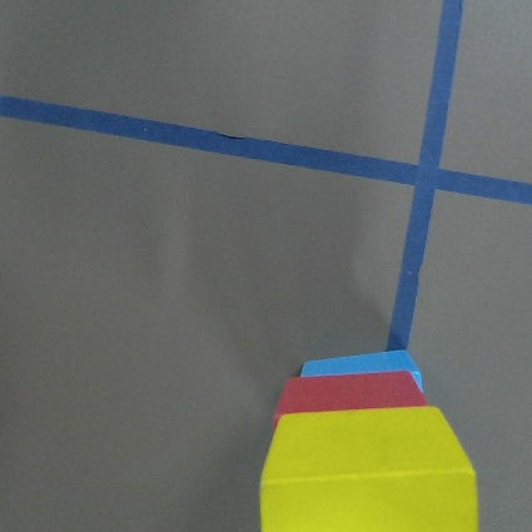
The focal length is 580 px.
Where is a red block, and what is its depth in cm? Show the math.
Position in the image: (403, 392)
Endpoints: (279, 401), (416, 384)
Size in the image = sqrt((416 - 279)^2 + (401 - 384)^2) = 138 px
Actual size: about 4.9 cm
Depth = focal length * actual size / size in the image = 580 * 4.9 / 138 = 20.6 cm
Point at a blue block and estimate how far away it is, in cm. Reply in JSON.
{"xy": [384, 361], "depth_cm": 26.7}
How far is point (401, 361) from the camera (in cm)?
26.4
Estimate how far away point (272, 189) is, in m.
0.279
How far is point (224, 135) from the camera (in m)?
0.279
